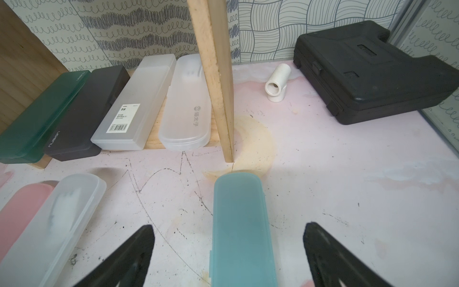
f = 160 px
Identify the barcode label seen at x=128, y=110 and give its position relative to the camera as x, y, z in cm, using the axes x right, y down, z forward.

[-15.8, -4.5, 25.6]

